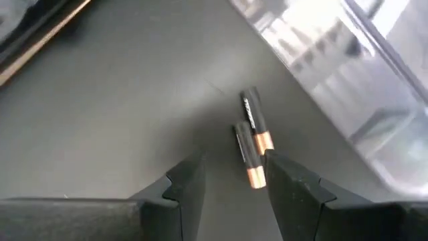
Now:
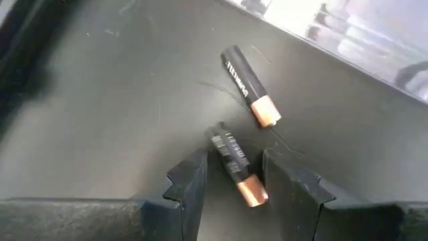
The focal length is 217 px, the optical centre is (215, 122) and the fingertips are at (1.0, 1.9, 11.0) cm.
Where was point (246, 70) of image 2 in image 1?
[260, 111]
